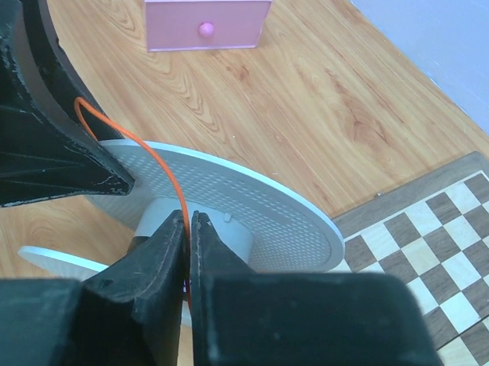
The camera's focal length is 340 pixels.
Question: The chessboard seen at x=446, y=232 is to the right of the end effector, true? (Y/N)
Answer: Y.

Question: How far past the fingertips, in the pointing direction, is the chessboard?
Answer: Roughly 4.1 inches.

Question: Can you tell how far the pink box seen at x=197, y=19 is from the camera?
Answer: Roughly 16.1 inches.

